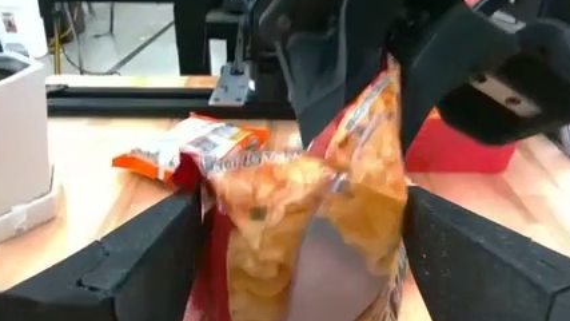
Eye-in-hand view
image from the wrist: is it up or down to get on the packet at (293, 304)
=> down
